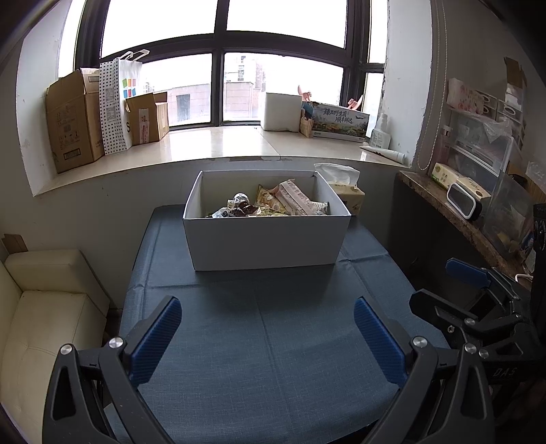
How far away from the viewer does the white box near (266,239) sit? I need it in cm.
~35.0 centimeters
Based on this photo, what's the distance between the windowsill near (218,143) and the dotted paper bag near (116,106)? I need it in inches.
~17.8 inches
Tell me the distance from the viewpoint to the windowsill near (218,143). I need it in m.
~0.637 meters
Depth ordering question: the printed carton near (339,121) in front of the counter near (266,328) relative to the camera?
No
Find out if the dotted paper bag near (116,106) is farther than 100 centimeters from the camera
No
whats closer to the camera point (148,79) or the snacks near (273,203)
The snacks near (273,203)
